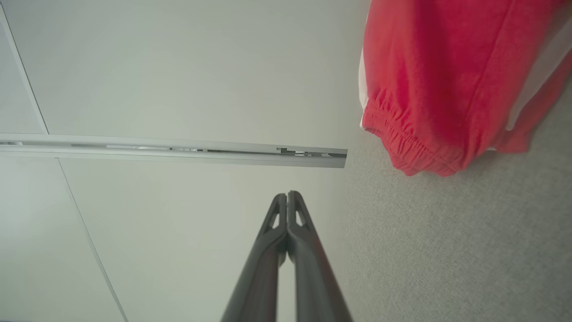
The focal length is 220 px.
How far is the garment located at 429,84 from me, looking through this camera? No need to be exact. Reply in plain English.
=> Somewhere near 15 centimetres.
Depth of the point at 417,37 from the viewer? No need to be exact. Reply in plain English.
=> Approximately 15 centimetres.
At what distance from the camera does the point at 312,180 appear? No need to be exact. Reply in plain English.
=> Roughly 79 centimetres from the viewpoint.
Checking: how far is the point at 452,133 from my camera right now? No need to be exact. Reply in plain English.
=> It's roughly 16 centimetres from the lens.
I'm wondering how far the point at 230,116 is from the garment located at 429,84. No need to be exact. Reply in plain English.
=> I'd say 65 centimetres.
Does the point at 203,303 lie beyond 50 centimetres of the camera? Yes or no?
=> Yes.
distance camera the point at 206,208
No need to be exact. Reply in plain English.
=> The camera is 85 centimetres from the point at 206,208.
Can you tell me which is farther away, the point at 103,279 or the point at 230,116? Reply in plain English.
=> The point at 103,279 lies farther out.
